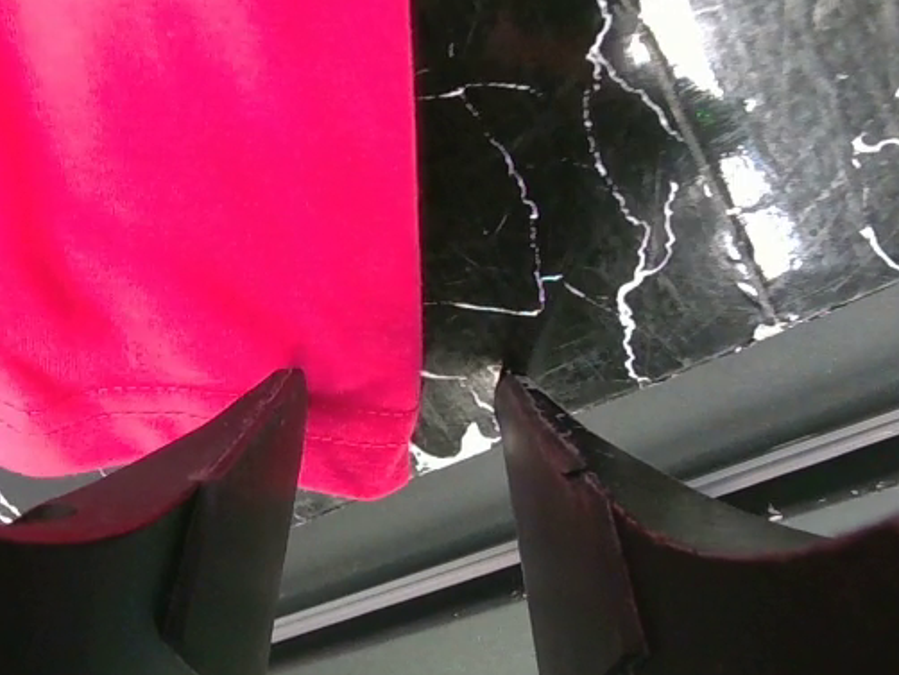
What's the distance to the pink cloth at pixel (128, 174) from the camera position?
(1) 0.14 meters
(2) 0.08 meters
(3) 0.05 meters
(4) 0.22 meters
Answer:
1
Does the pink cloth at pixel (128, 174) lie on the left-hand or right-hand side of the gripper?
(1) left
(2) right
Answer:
1
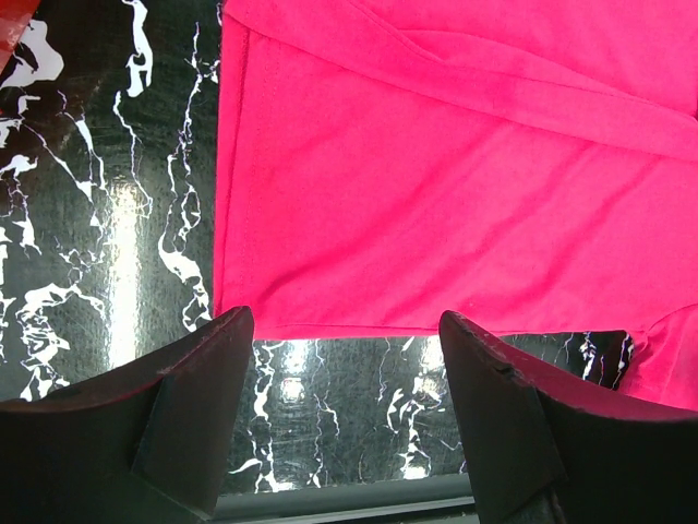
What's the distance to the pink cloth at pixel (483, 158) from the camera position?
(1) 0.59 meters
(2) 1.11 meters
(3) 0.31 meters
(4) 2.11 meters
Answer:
3
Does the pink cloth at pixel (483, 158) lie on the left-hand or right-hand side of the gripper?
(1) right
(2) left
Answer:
1
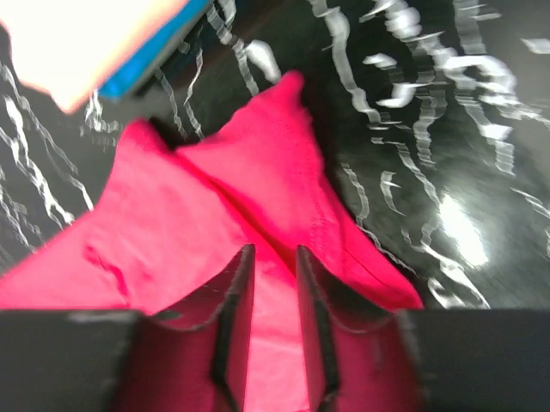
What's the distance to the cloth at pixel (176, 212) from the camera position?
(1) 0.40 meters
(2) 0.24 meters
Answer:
2
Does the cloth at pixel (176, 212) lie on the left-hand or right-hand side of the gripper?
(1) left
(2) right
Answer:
1
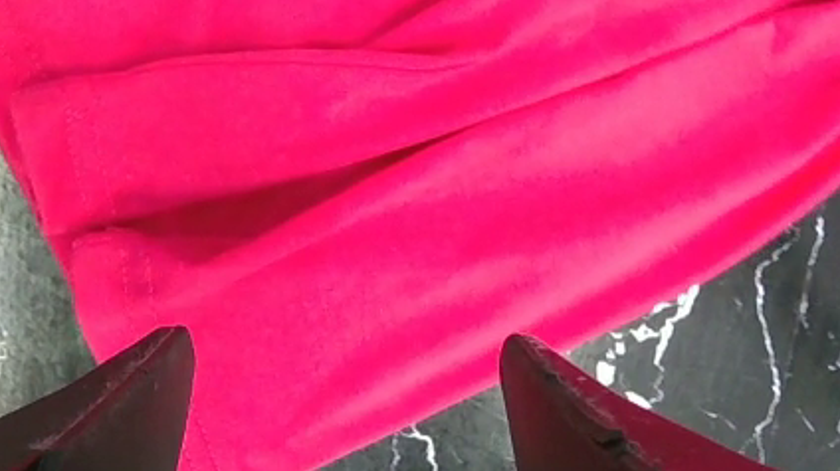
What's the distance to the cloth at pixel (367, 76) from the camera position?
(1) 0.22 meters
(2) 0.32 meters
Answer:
1
